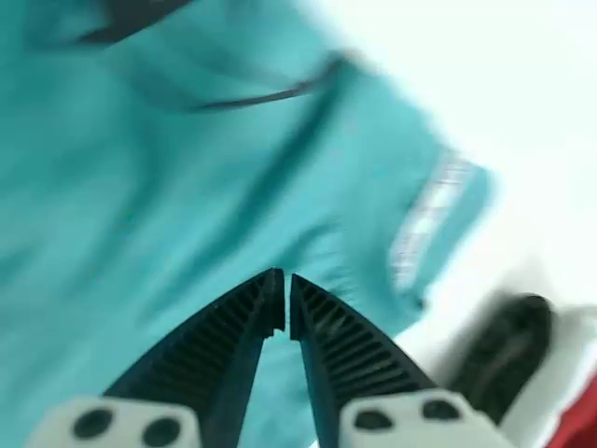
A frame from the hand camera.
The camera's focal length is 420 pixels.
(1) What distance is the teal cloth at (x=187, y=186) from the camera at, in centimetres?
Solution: roughly 17.0 centimetres
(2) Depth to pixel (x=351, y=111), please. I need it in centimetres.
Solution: roughly 19.4 centimetres
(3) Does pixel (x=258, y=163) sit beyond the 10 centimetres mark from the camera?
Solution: yes
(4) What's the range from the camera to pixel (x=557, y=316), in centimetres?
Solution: roughly 21.3 centimetres
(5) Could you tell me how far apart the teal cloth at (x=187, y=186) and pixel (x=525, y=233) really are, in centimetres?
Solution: roughly 18.2 centimetres
